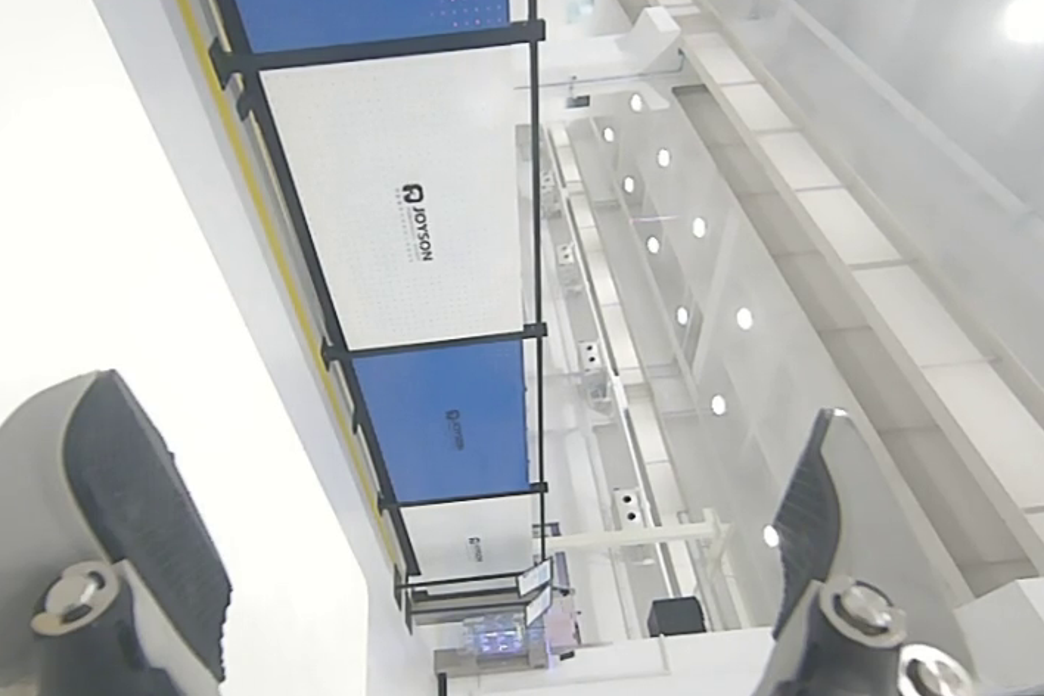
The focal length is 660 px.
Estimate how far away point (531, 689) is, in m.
4.12
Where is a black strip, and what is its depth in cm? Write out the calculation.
Location: (512, 34)
Edge pixels: (228, 66), (545, 30)
Span in pixels = √((545 - 228)² + (66 - 30)²) = 319 px
Physical span ≈ 107.1 cm
Distance = focal length · physical span / span in pixels = 660 · 107.1 / 319 = 221.6 cm
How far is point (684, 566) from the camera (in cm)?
538.5
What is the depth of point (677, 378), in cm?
627.4
